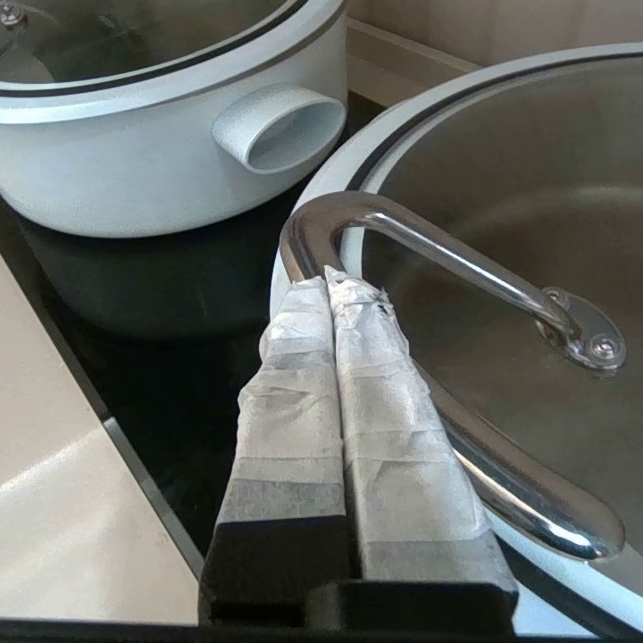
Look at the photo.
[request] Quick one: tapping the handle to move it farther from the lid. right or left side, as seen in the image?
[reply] Left.
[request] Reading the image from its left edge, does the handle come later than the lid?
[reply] Yes.
